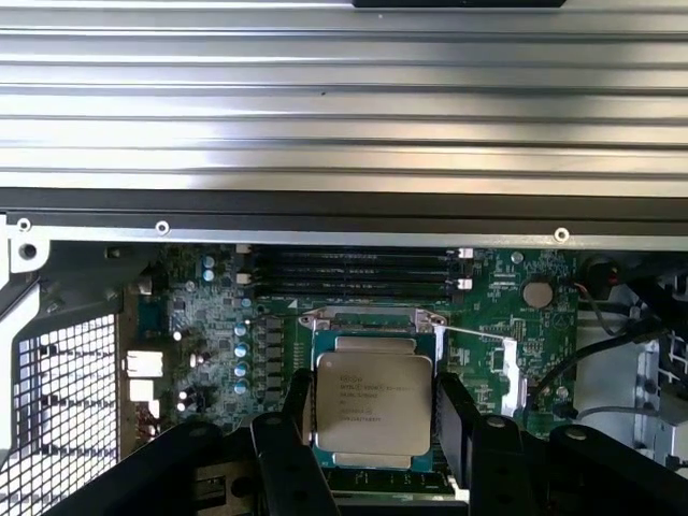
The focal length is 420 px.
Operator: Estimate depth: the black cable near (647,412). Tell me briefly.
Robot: 0.296 m or so.
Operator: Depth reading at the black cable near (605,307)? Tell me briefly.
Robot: It's 0.311 m away.
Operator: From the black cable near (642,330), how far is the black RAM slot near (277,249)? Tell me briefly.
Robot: Approximately 0.233 m.
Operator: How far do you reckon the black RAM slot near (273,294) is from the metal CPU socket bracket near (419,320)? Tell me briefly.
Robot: It's about 0.103 m.
